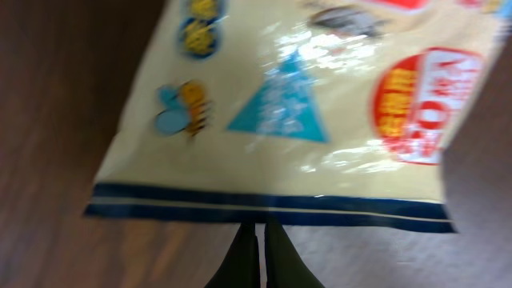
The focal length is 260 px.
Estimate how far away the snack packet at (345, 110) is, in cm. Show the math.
Actual span ~ 14.6 cm
Endpoints: (129, 101), (463, 116)
Span in the image = sqrt((463 - 129)**2 + (116 - 101)**2) = 334 px
Depth = focal length * actual span / span in the image = 260 * 14.6 / 334 = 11.4 cm
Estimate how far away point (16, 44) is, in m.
0.11
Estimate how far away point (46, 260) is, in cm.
13.7
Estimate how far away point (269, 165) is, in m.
0.12
